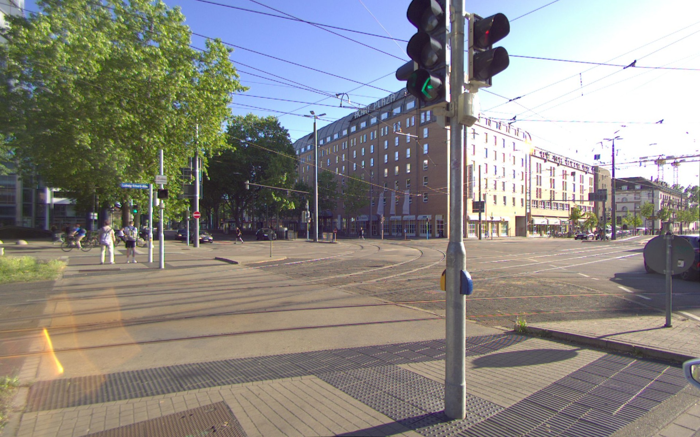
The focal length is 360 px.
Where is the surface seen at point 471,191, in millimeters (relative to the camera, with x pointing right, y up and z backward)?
(20551, 5021, -62328)

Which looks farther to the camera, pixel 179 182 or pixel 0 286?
pixel 179 182

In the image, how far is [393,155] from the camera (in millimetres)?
70633

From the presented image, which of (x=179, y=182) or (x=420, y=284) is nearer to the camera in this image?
(x=420, y=284)

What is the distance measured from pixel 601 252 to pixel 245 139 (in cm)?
5088

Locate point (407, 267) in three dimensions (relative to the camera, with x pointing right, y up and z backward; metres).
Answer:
(2.16, -1.76, -14.17)

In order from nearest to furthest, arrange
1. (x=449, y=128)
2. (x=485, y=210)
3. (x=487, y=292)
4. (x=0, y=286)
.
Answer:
(x=449, y=128) → (x=487, y=292) → (x=0, y=286) → (x=485, y=210)

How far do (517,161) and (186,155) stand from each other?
6733 cm

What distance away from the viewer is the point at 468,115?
2.86 m

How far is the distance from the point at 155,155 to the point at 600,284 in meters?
33.0

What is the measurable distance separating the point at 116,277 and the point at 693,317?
14000 mm

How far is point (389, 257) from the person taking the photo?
18.0m

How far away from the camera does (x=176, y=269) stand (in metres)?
13.4

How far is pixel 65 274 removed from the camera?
11.6 meters

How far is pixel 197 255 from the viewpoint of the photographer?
18.8 metres

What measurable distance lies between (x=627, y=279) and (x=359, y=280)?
800 centimetres

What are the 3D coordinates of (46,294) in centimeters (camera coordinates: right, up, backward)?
(-729, -169, -856)

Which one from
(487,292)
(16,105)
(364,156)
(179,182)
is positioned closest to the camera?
(487,292)

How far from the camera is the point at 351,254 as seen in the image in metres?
20.1

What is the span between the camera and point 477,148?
6565 centimetres

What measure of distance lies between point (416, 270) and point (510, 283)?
363 cm

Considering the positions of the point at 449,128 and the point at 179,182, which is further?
the point at 179,182

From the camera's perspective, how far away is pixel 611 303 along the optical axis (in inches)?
305
